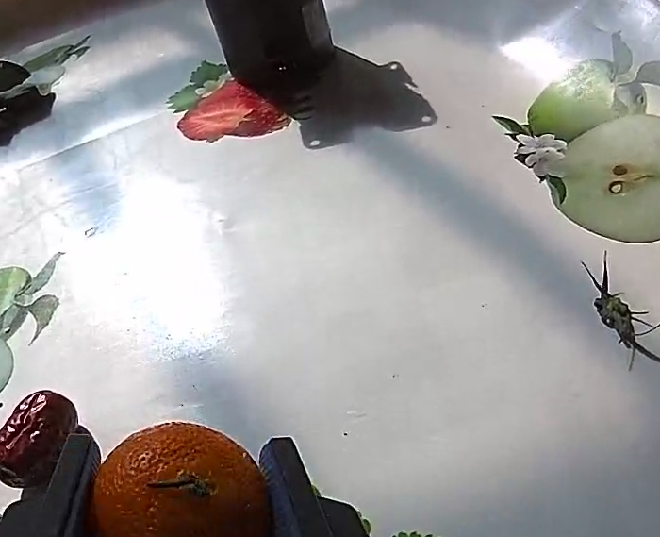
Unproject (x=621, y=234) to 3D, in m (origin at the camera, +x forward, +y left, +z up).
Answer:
(0.176, -0.099, 0.012)

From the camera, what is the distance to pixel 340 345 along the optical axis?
0.169 metres

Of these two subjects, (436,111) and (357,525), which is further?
(436,111)

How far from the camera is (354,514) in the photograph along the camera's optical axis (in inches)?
3.67

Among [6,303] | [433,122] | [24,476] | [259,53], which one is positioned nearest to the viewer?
[24,476]

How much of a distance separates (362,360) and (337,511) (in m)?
0.072

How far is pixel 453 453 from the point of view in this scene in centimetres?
14.1

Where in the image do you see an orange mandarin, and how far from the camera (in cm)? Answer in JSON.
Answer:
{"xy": [177, 509], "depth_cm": 9.0}

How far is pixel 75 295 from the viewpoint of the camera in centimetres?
19.9

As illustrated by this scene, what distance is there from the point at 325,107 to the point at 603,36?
0.133 meters

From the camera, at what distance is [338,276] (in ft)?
0.614

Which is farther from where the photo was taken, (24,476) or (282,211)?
(282,211)

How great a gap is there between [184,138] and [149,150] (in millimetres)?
18

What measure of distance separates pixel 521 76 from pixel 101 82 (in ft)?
0.794

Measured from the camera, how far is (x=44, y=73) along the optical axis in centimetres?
36.0

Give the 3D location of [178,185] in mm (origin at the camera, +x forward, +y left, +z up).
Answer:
(235, 62, 35)

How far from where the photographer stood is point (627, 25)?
0.211 m

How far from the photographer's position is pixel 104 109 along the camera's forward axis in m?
0.298
